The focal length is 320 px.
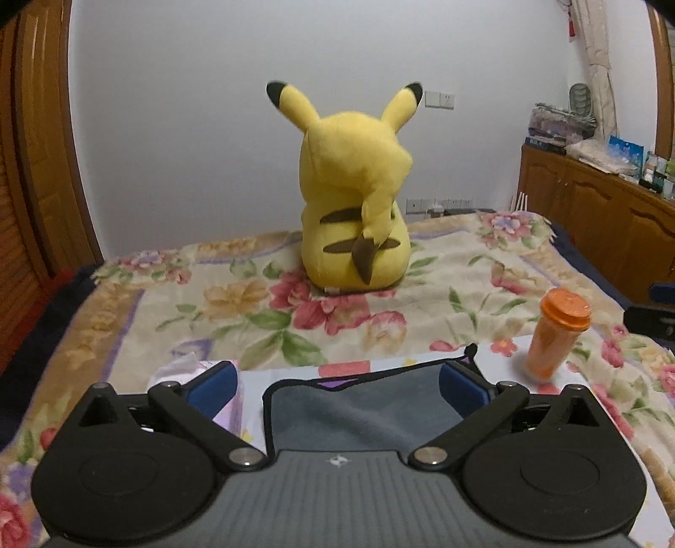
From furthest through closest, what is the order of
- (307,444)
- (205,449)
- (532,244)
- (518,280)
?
(532,244)
(518,280)
(307,444)
(205,449)

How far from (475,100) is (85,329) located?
1868 mm

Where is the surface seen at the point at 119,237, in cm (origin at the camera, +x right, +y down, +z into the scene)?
(-124.1, -30.5, 142.4)

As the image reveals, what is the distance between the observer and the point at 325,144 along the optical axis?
0.490m

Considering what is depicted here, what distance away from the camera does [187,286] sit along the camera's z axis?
2.186 feet

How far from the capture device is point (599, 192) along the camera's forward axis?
3.340 ft

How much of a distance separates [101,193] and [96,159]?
0.641ft

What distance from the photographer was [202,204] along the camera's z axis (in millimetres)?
1434

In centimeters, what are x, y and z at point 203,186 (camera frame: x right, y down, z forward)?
(-68.1, -52.1, 138.7)

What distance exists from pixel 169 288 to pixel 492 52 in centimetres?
185.3

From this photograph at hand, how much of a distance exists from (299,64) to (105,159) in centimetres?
109.5

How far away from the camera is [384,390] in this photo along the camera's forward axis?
397 millimetres

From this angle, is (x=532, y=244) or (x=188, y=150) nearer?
(x=532, y=244)

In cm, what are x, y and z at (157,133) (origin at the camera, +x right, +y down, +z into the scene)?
(-88.7, -76.7, 119.1)

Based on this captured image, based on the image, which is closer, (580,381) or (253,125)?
(580,381)

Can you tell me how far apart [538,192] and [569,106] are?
72.7 centimetres

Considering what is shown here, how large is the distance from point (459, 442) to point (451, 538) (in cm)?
3.0

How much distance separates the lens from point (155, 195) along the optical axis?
135.5 cm

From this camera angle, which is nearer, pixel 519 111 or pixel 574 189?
pixel 574 189

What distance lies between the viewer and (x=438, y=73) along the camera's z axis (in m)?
1.253

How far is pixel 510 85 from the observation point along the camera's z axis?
4.227 feet

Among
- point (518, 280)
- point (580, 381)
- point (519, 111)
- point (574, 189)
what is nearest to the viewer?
point (580, 381)

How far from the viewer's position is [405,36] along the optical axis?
112.8 centimetres
